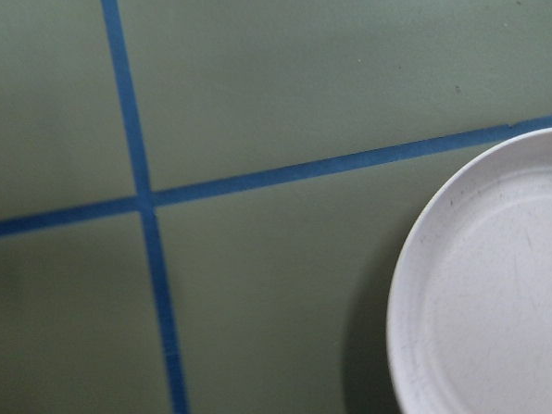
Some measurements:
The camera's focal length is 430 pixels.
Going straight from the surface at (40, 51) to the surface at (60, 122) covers 5cm.
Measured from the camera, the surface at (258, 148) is 26cm away.
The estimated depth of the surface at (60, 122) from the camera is 26cm.
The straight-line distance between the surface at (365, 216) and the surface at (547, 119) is 13cm.
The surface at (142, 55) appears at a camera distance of 26cm.
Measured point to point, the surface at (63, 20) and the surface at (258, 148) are 14cm apart.
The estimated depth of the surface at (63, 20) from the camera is 26cm.
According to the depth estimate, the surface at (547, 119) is 27cm from the camera.
